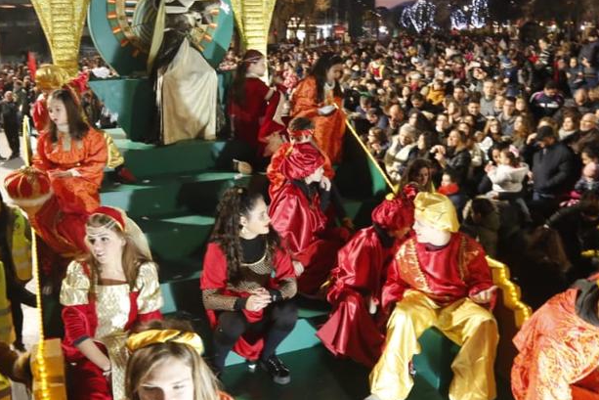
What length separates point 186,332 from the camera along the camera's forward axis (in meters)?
2.62

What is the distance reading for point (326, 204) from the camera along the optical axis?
547 cm

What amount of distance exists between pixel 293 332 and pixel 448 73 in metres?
10.8

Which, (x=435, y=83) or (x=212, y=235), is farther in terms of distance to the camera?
(x=435, y=83)

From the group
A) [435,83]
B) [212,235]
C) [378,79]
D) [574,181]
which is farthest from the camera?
[378,79]

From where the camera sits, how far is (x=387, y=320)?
4.42 meters

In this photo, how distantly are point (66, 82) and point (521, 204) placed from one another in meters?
4.98

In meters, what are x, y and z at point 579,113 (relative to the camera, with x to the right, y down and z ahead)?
(3.36, -1.03, 7.48)

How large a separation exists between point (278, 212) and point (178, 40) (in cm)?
285

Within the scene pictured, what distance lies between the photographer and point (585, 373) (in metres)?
3.12

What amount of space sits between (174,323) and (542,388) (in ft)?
6.09

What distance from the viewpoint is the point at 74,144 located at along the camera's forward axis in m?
5.45

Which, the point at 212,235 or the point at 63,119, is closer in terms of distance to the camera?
the point at 212,235

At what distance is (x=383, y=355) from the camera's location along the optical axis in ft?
13.8

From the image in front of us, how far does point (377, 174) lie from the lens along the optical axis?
660cm

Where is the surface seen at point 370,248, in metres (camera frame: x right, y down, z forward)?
(0.54, 0.37, 4.73)

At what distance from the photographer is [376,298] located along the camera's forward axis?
477 cm

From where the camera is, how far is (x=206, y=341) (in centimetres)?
461

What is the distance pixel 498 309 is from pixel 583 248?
2.04m

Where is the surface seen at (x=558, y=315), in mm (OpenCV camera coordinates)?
(1328, 592, 3200)

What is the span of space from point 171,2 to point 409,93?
607cm

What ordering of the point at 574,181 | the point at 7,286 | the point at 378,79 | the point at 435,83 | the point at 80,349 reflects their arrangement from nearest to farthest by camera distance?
1. the point at 80,349
2. the point at 7,286
3. the point at 574,181
4. the point at 435,83
5. the point at 378,79
